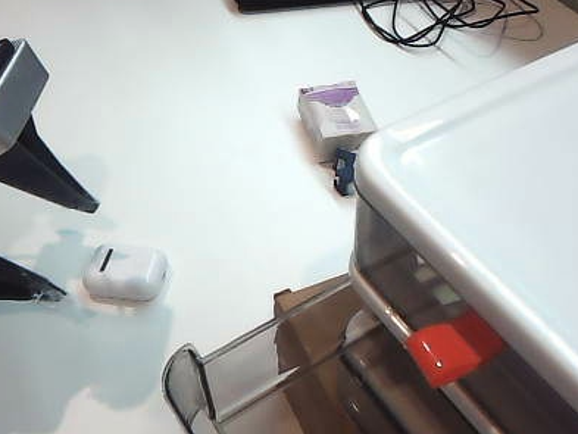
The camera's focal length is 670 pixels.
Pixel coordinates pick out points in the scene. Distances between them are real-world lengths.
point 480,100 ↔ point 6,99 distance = 0.22 m.
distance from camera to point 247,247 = 0.52 m.
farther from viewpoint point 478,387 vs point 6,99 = Point 6,99.
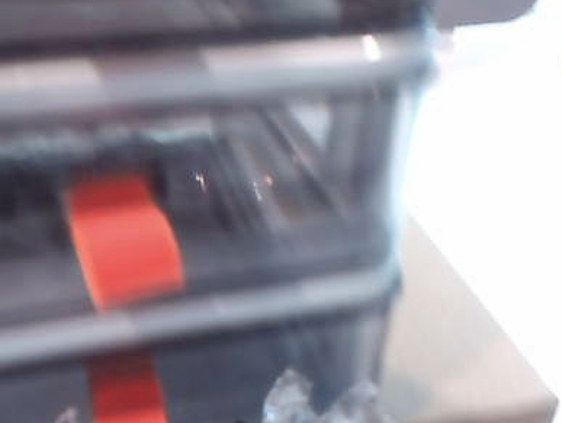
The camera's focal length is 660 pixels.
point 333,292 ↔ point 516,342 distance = 0.09 m.
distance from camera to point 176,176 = 0.14 m.
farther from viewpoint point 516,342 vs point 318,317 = Point 516,342.
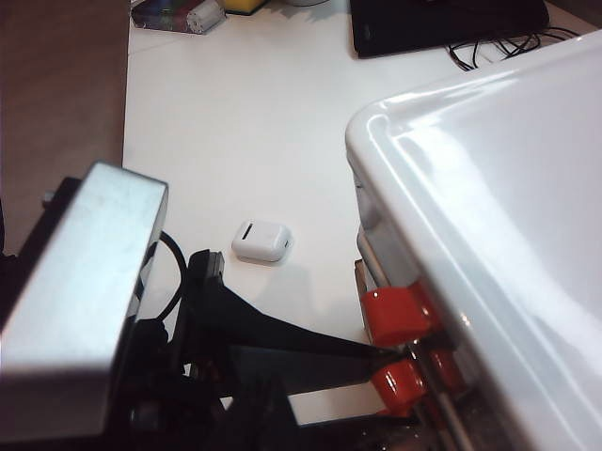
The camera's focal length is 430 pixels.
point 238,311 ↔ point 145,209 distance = 0.07 m.
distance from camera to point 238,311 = 0.17 m.
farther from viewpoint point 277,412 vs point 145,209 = Point 145,209.
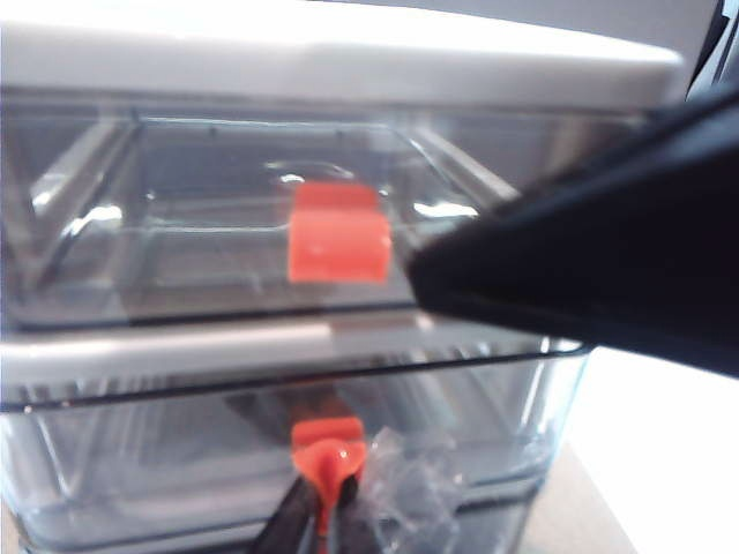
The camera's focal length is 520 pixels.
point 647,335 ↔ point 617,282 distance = 0.01 m.
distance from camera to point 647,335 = 0.09 m.
